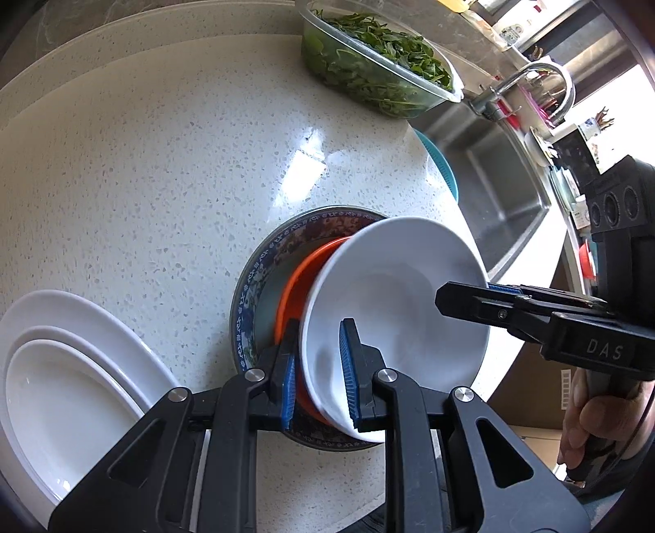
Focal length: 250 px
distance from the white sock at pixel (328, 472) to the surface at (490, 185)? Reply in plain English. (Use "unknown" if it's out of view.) unknown
Relative to the camera, is the speckled white counter at pixel (164, 164) nearer than the surface at (441, 92)? (yes/no)
(Use "unknown" if it's out of view.) yes
Work out how far the orange bowl at pixel (297, 283) is from the camera's viewpoint. Reply in plain English. (Use "unknown" if it's out of view.) The orange bowl at pixel (297, 283) sits about 14.0 centimetres away.
distance camera the steel sink at pixel (491, 176)
Reply in plain English. (Use "unknown" if it's out of view.) The steel sink at pixel (491, 176) sits about 81.6 centimetres away.
Tell me the distance from the viewpoint to the surface at (132, 281). Reply in plain English. It's roughly 14.4 centimetres from the lens.
Can you see whether the surface at (359, 303) or the surface at (280, 404) is farther from the camera? Reply in plain English. It's the surface at (359, 303).
